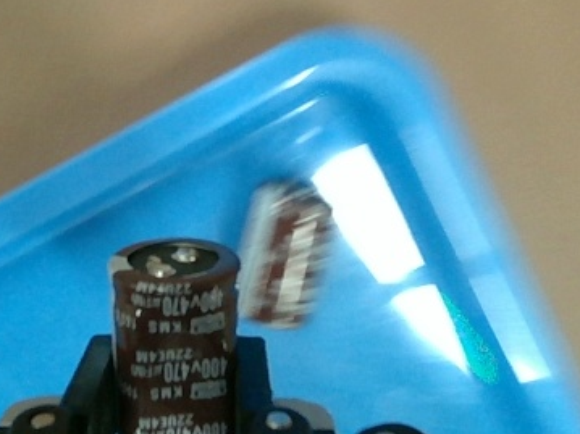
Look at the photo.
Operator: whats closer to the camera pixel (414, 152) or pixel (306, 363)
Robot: Pixel (414, 152).
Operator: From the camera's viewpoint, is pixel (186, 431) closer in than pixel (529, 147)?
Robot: Yes.
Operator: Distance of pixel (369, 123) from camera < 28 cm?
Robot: Yes.
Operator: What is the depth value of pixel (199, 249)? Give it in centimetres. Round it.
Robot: 14 cm.
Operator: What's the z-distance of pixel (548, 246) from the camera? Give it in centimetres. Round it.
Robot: 25 cm.
